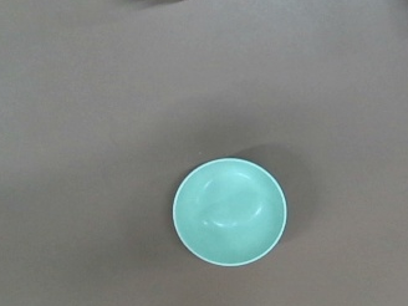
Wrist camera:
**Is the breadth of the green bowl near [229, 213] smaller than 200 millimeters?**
Yes.

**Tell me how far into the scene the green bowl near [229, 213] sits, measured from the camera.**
615 millimeters.

